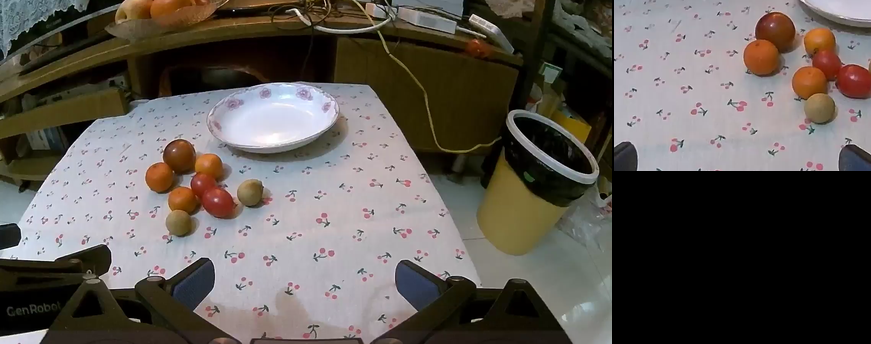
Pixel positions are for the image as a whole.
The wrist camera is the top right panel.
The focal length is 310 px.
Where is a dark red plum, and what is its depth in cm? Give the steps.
Pixel: (775, 32)
Opposite edges: (759, 20), (793, 39)
Size in pixels = √((793 - 759)² + (39 - 20)²) = 39 px
Actual size ≈ 4.1 cm
Depth = focal length × actual size / size in pixels = 310 × 4.1 / 39 = 32.6 cm
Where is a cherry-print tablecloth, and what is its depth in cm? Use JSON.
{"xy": [661, 102], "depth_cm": 29.3}
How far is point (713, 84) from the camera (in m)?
0.305
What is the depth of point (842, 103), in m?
0.270
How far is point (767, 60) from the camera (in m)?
0.295
